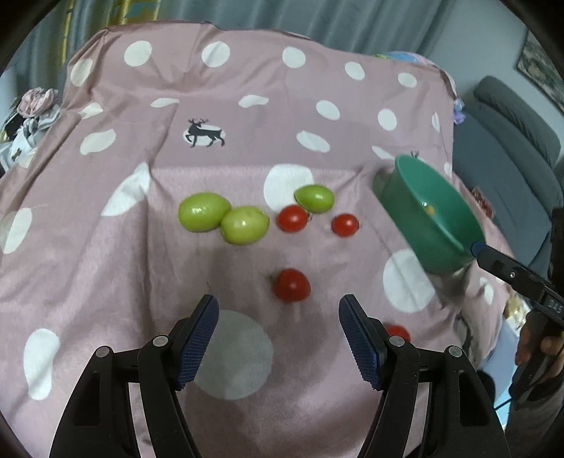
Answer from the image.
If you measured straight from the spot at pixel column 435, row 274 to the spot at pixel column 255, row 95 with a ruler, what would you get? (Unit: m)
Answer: 0.510 m.
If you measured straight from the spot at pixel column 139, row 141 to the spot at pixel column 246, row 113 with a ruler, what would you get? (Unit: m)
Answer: 0.220 m.
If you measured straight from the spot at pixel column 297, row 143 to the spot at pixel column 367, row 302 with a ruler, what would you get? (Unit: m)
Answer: 0.285 m.
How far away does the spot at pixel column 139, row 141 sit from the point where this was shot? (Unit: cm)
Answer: 24.4 cm.
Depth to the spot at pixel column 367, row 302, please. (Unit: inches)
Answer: 7.8 in.
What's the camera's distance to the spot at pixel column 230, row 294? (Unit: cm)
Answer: 17.1 cm.
